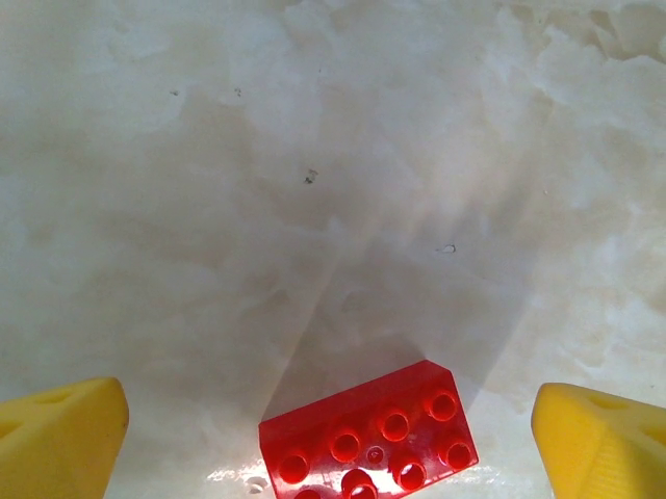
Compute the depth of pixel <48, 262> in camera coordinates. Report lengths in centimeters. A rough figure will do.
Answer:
13
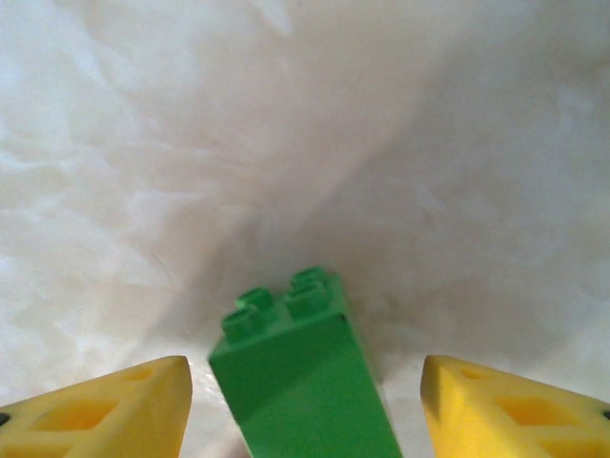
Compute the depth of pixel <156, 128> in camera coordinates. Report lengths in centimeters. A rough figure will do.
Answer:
10
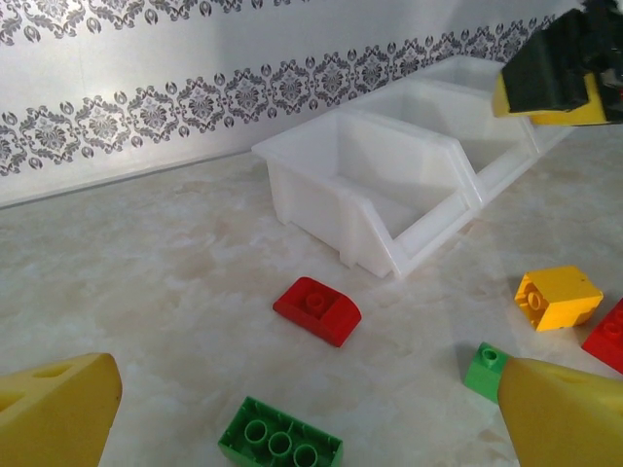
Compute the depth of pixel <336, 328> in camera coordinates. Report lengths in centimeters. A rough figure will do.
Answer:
27
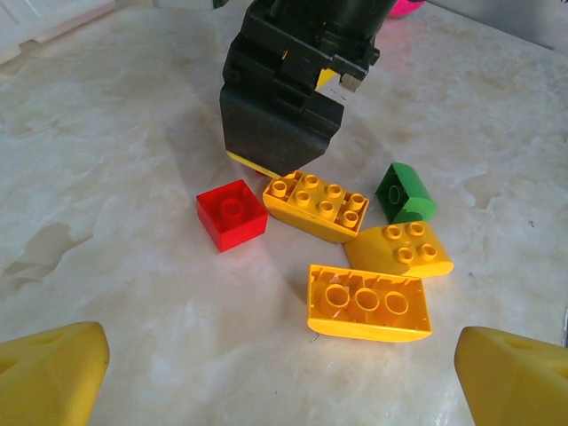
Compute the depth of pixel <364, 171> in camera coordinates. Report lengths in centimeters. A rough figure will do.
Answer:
27
